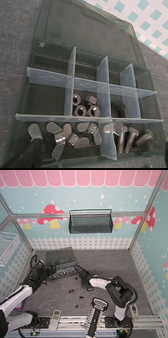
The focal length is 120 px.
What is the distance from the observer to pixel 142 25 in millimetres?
427

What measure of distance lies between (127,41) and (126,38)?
0.042 feet

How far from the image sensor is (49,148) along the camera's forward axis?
222 millimetres

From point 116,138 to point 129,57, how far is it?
232mm

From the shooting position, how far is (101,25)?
0.381 metres

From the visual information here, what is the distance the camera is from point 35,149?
0.100 m

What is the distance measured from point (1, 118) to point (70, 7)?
300 mm

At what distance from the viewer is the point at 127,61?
14.40 inches

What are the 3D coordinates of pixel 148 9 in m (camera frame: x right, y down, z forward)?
(0.219, -0.238, 0.377)

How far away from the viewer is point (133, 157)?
0.225 m

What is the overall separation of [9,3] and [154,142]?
452mm

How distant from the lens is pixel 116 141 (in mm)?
266

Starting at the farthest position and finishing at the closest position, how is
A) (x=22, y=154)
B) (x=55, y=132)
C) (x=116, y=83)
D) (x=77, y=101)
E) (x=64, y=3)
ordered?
(x=64, y=3) > (x=116, y=83) > (x=77, y=101) > (x=55, y=132) > (x=22, y=154)

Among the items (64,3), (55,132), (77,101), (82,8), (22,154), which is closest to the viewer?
(22,154)

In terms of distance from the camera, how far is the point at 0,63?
0.247m

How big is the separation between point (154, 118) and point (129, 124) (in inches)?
2.58

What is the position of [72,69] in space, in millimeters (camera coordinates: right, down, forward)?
(-19, -27, 231)

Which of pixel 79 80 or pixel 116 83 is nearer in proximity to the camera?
pixel 79 80

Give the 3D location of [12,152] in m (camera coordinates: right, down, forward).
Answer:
(-0.104, 0.094, 0.207)

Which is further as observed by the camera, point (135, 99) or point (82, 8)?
point (82, 8)

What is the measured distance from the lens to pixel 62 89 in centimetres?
26.6

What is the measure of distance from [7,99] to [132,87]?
0.782ft

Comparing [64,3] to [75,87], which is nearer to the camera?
[75,87]
